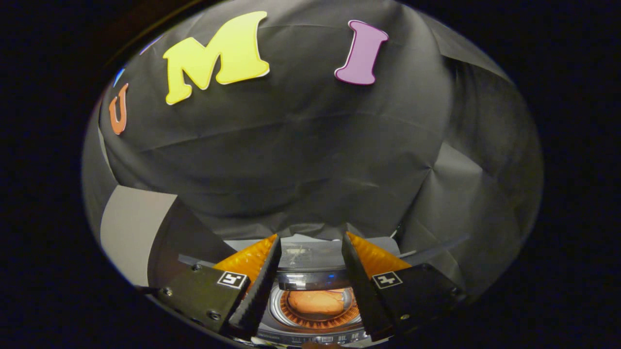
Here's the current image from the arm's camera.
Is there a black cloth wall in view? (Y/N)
Y
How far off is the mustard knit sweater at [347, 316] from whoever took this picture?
not in view
